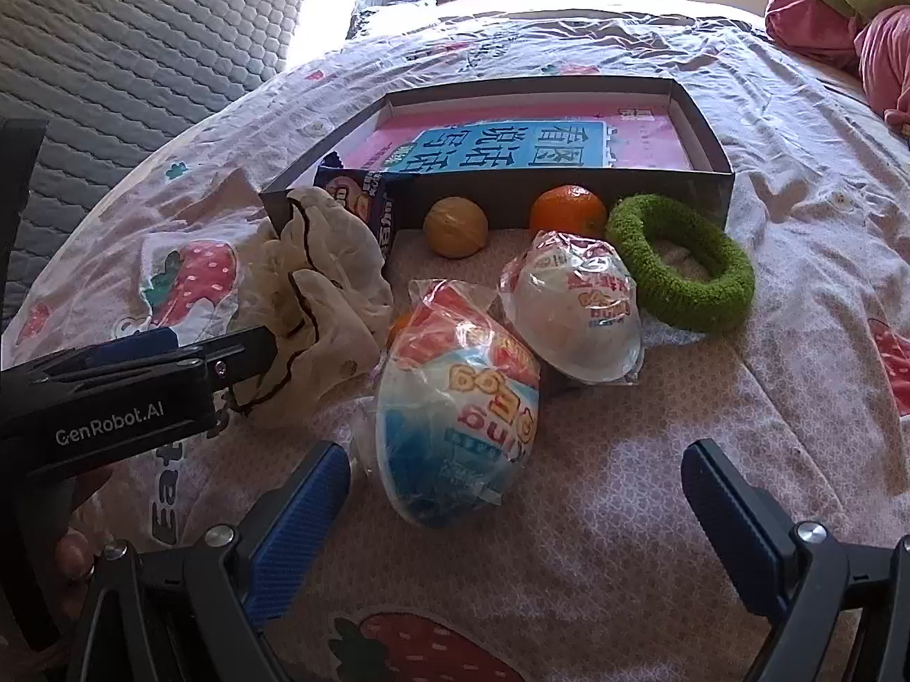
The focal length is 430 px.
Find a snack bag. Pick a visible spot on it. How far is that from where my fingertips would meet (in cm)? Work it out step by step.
Where the fingertips would meet: at (521, 441), depth: about 12.9 cm
Snack bag: at (457, 422), depth: about 10.4 cm
Forward = object depth - fingertip depth = 10.4 - 12.9 = -2.5 cm
Right of the fingertips: about -1.6 cm
Down from the fingertips: about -1.2 cm
Straight-line distance = sqrt(forward^2 + right^2 + down^2) = sqrt((-2.5)^2 + (-1.6)^2 + (-1.2)^2) = 3.2 cm
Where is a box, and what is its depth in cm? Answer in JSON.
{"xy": [500, 188], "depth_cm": 21.9}
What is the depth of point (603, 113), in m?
0.35
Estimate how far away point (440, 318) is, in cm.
12.5
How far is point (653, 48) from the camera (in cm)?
55.1
